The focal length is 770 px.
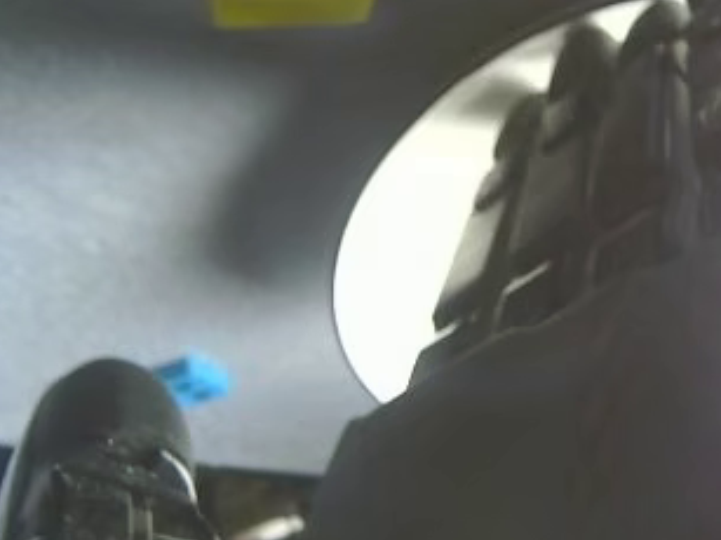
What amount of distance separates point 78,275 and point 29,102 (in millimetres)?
87

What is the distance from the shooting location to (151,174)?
21.0 centimetres

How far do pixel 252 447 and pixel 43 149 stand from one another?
0.36 metres

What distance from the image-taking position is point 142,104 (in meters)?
0.18

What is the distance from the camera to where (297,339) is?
35.5cm

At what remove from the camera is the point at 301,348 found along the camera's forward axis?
0.37 m

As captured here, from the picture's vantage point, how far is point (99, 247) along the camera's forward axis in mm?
238

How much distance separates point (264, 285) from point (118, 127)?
11.4 cm

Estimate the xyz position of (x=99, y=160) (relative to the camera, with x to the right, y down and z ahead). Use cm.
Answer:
(-6.3, -2.7, 19.8)

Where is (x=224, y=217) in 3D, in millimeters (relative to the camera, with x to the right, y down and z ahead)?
(-40, -16, 239)

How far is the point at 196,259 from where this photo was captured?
10.27 inches

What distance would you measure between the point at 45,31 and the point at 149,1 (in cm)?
2.0

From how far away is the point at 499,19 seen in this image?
185 mm

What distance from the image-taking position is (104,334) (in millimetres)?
296

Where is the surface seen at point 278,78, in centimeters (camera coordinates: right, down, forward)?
(-2.0, -4.6, 18.5)

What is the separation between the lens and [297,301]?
1.036 ft
